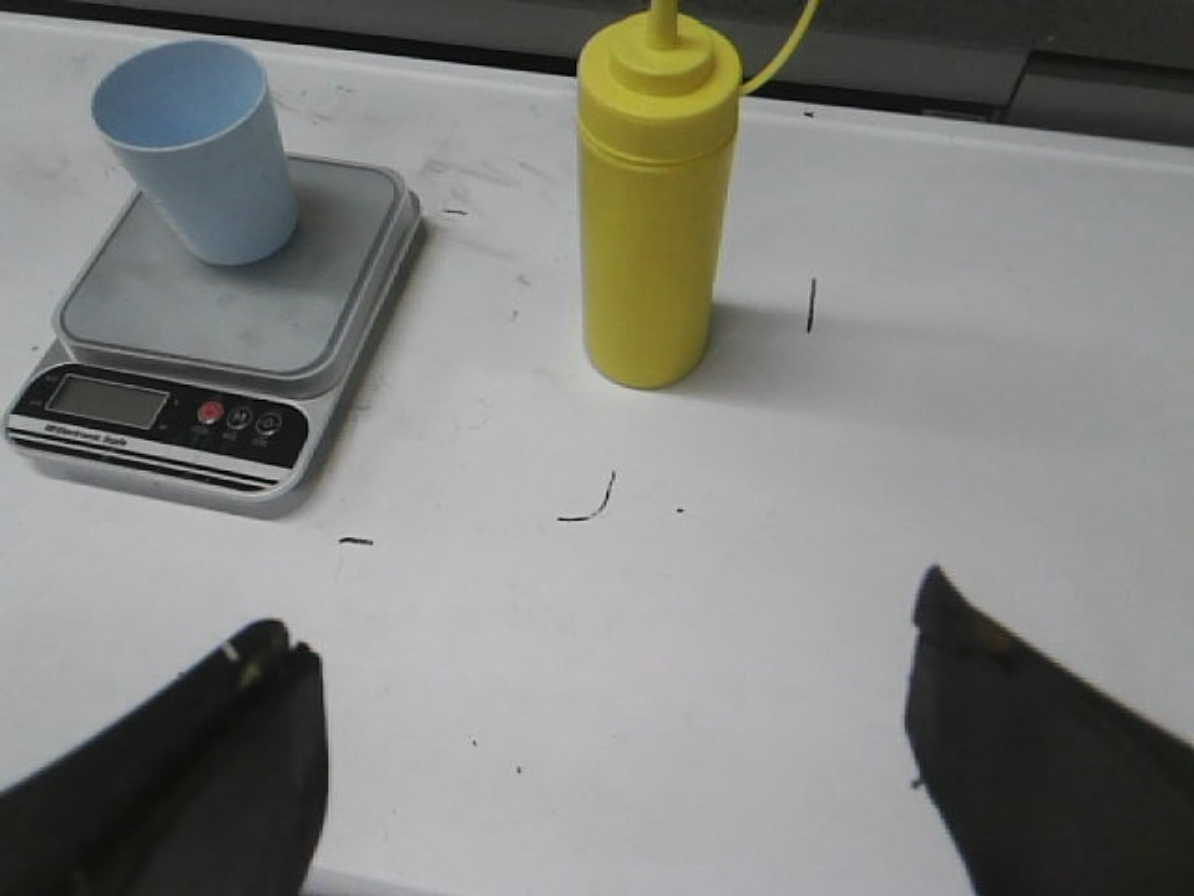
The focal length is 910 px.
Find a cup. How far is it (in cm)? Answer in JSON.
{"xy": [183, 111], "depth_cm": 42.8}
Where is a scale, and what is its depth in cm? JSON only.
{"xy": [193, 381], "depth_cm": 43.7}
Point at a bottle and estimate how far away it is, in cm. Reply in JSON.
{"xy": [661, 75], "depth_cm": 31.9}
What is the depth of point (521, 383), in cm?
45.8
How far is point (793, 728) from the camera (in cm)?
36.1
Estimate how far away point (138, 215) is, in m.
0.475
